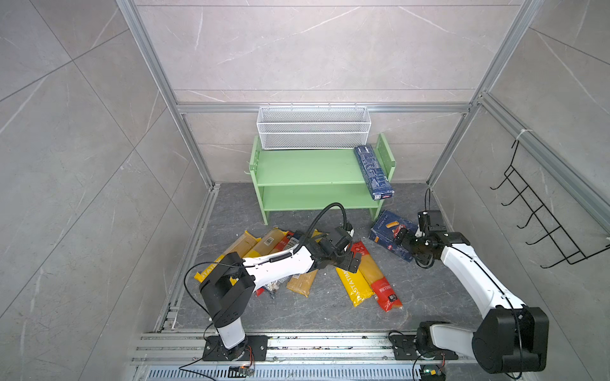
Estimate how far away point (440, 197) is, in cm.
121.0
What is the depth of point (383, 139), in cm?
88.5
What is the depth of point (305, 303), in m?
0.844
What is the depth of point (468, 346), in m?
0.502
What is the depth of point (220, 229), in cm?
105.4
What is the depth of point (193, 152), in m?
1.071
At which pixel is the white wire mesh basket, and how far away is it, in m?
(310, 130), 1.019 m
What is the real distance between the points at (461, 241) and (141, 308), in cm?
99.9
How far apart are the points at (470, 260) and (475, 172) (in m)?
0.596
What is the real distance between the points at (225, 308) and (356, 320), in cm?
53.2
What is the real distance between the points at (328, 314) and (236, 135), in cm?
82.9
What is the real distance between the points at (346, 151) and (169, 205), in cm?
74.2
